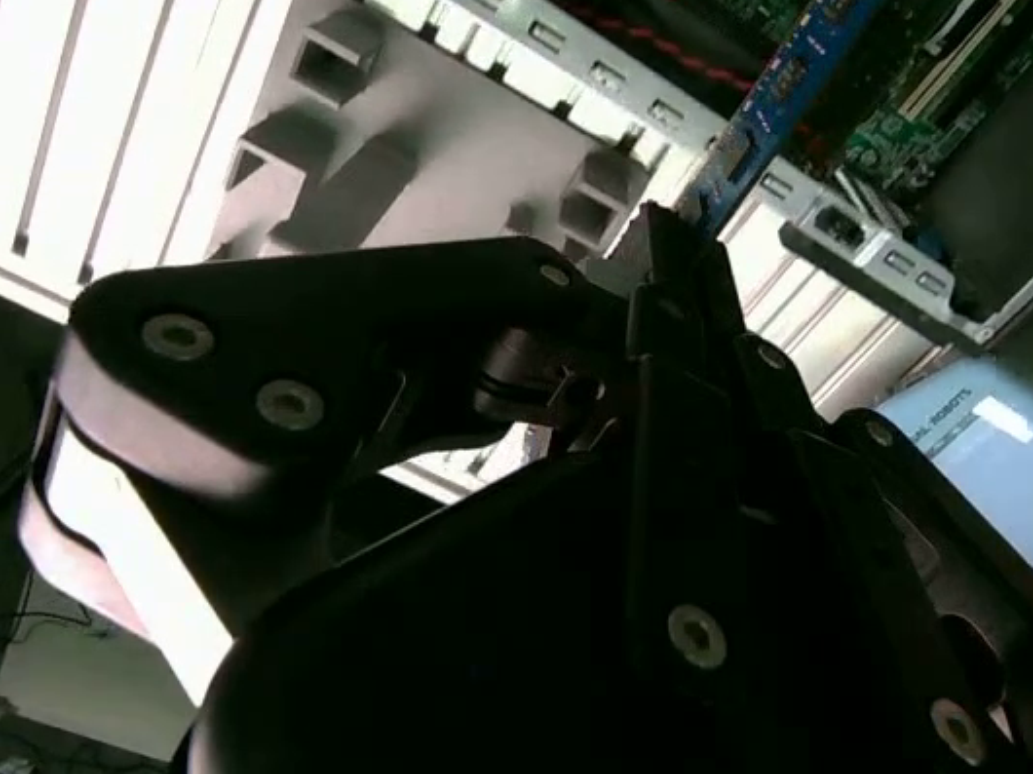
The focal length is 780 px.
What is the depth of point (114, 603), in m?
0.086
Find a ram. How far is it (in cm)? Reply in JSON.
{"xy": [827, 8], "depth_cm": 14.9}
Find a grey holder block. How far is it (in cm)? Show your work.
Location: (429, 145)
Edges: (253, 113), (597, 239)
Size in the image = √((597 − 253)² + (239 − 113)²) = 366 px
Real size ≈ 20.0 cm
Distance from the camera = focal length × real size / size in the image = 780 × 20.0 / 366 = 42.6 cm
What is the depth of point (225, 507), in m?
0.072
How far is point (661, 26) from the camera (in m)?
0.246
